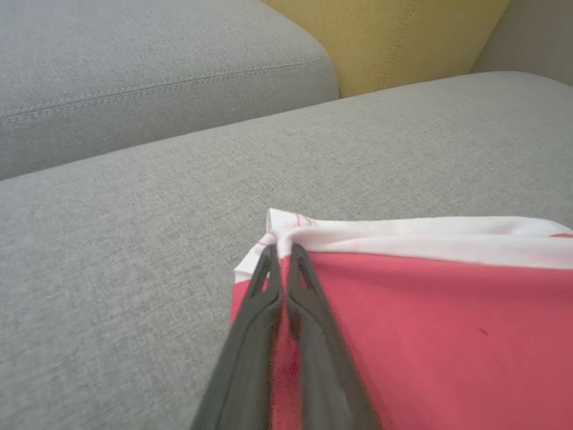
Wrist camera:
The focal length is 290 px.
For the log: distance between the point at [255, 95] and the point at [529, 203] (m)? Return JSON. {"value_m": 0.327}
What distance is there between the point at [508, 226] and the point at [493, 181] (m)? Return JSON. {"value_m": 0.071}
Can you tell how far the point at [140, 82] is from the camera (m)? Return JSON. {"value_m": 0.319}
